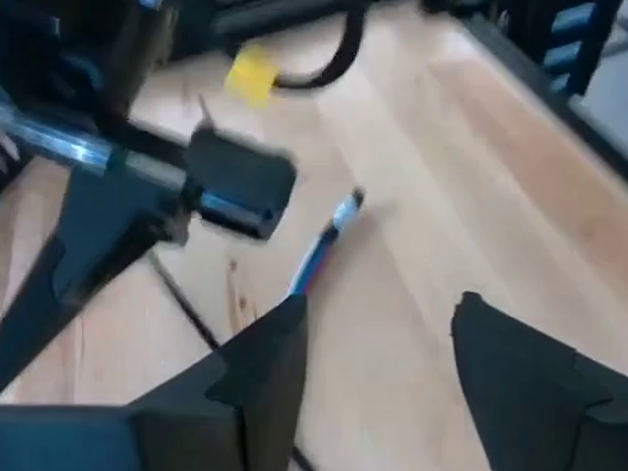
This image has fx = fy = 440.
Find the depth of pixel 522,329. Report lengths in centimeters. 8.1 centimeters
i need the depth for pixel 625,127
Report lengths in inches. 54.2 inches
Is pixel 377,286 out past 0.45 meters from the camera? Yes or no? no
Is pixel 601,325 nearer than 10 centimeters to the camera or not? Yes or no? no
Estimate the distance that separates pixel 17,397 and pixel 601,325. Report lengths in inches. 11.3 inches
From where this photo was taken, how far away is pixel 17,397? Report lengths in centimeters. 22.7 centimeters
